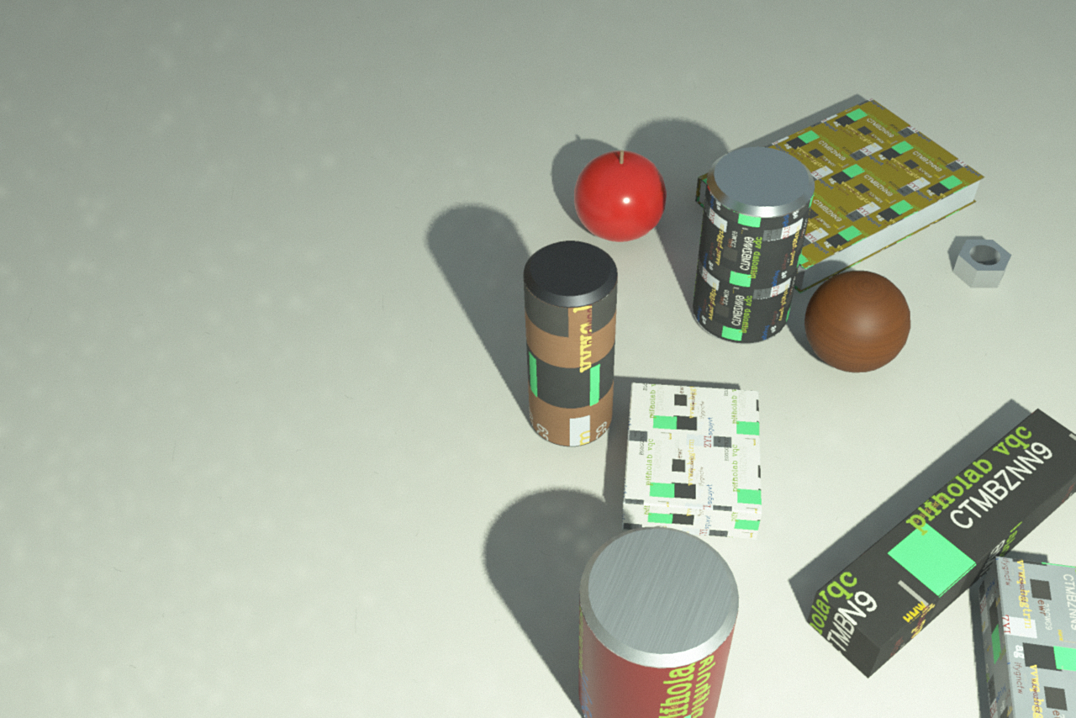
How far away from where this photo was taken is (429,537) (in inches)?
26.78

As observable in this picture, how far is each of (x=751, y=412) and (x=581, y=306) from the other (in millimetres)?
146

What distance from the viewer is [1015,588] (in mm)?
606

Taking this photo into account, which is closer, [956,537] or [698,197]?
[956,537]

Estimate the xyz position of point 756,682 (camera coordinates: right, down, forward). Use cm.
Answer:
(11.7, 17.4, 61.5)

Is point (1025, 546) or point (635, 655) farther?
point (1025, 546)

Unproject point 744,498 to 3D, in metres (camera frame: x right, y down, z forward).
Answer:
(0.119, 0.081, 0.660)

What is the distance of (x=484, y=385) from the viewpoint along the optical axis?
758mm

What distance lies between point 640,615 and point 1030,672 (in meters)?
0.212

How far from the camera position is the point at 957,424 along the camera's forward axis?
0.727 meters

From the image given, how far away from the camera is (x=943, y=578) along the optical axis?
0.615m

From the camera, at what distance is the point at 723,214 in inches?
27.57

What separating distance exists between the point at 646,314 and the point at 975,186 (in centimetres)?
27.5

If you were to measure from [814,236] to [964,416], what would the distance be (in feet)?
0.544

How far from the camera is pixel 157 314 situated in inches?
31.84

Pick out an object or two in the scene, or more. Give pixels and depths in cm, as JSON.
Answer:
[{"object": "book", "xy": [869, 187], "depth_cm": 84.5}]

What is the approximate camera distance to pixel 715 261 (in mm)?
731

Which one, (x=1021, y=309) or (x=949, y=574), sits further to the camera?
(x=1021, y=309)
